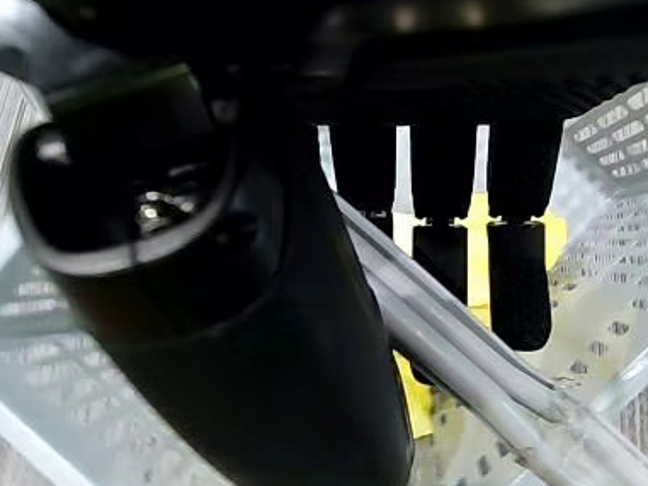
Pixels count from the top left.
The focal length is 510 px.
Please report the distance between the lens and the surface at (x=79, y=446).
24.8 cm
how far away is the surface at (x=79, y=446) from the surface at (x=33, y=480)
57.0 cm
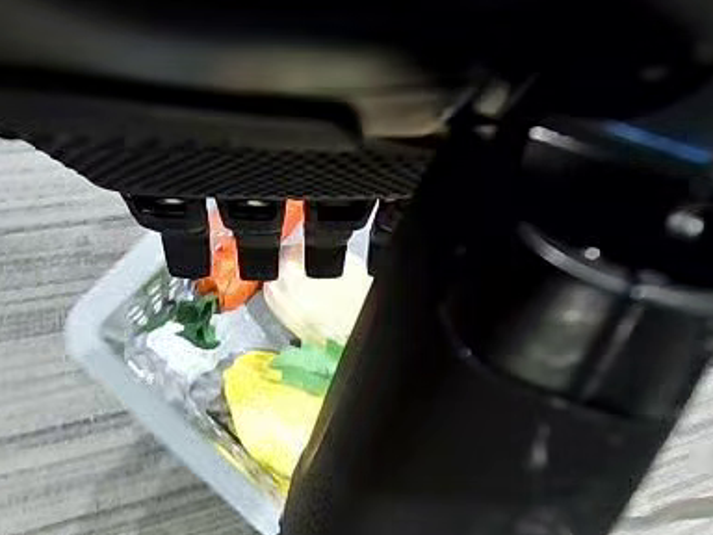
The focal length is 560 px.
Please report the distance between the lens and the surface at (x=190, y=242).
14.2 cm
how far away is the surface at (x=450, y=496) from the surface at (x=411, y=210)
3.3 cm
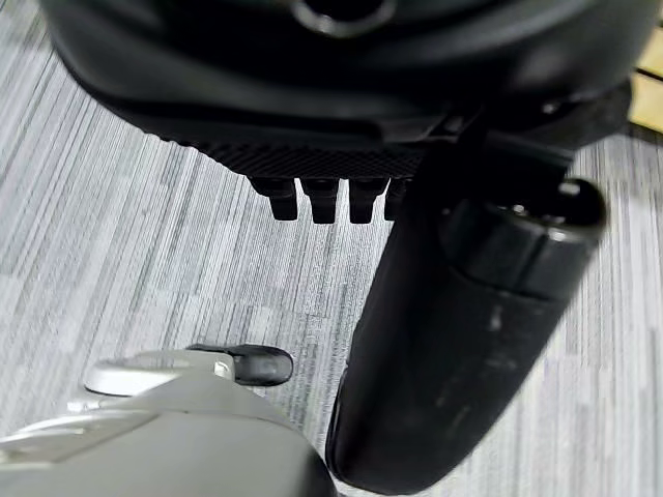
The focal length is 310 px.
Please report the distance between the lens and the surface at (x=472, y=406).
5.9 cm
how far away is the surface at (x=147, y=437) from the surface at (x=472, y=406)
14.0 cm
